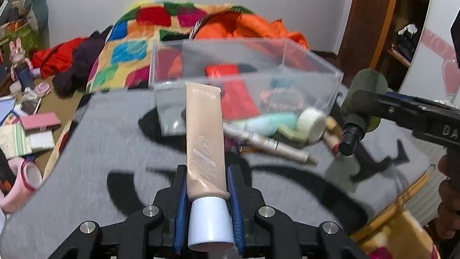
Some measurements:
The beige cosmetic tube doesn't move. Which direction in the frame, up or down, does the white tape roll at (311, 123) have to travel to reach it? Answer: Down.
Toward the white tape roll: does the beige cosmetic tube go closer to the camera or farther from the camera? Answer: Farther.
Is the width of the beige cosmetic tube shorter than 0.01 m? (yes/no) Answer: No.
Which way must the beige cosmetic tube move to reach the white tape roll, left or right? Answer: Right.
